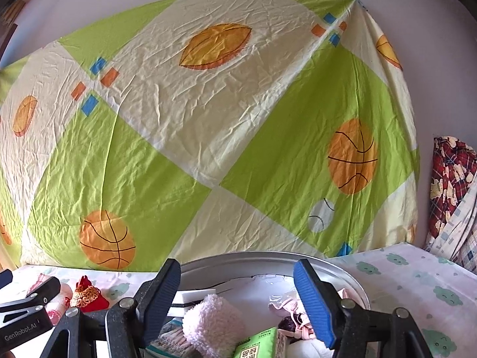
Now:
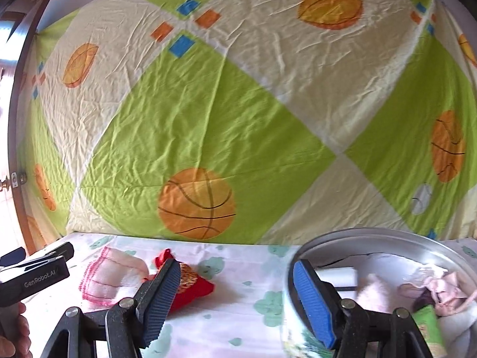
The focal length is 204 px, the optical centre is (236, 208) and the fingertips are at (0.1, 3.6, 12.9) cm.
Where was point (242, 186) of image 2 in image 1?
[134, 223]
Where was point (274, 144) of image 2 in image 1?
[153, 186]
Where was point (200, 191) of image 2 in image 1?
[105, 229]
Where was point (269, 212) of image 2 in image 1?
[162, 244]
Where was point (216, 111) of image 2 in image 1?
[110, 162]
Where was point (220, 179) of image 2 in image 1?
[117, 218]
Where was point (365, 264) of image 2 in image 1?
[245, 286]
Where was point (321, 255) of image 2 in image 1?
[196, 280]
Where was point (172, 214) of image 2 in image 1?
[90, 247]
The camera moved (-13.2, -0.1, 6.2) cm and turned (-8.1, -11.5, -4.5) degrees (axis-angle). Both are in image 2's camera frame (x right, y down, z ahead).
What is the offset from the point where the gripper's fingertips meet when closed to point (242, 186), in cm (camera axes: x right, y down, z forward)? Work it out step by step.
Match in image 1: (134, 223)
Lens distortion: too large to triangulate
Depth by eye ≈ 33.2 cm
Right of the camera = (x − centre x) × depth ÷ focal length = (242 − 236) × 33.2 ÷ 204 = 1.0 cm
Down from the camera = (y − centre y) × depth ÷ focal length = (186 − 208) × 33.2 ÷ 204 = -3.6 cm
Offset = (right, down, depth) − fingertips = (1.0, -3.6, 33.2) − (0.1, 3.6, 12.9) = (0.9, -7.2, 20.3) cm
Between the fingers? no
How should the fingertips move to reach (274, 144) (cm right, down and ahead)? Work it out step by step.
Match in image 1: (153, 186)
Lens distortion: too large to triangulate
Depth by eye ≈ 29.8 cm
Right of the camera ≈ 5.9 cm
Down from the camera ≈ -9.9 cm
Offset = (right, down, depth) − fingertips = (5.9, -9.9, 29.8) − (0.1, 3.6, 12.9) = (5.8, -13.5, 16.9) cm
Between the fingers? no
